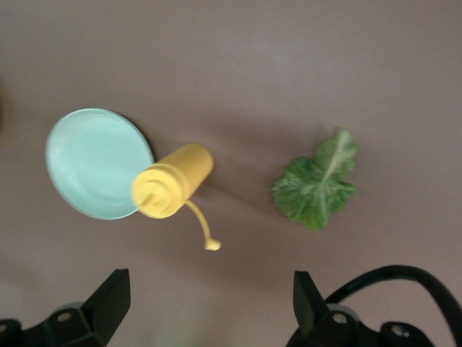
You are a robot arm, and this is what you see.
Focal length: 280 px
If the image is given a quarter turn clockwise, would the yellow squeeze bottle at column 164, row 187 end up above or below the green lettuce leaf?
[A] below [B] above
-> [B]
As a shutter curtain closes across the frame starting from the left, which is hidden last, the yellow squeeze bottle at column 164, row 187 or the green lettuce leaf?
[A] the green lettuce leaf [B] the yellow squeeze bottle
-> [A]
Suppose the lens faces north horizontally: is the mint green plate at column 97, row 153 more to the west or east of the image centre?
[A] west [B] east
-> [A]
